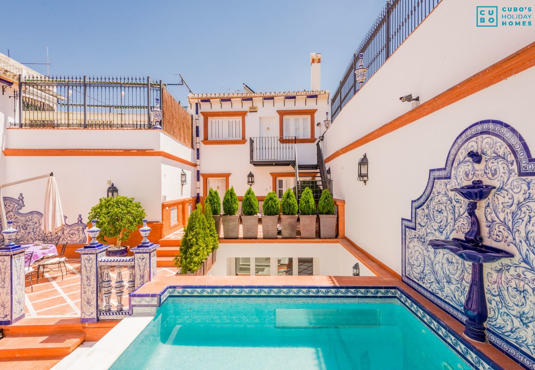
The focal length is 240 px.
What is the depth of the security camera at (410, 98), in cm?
357.8
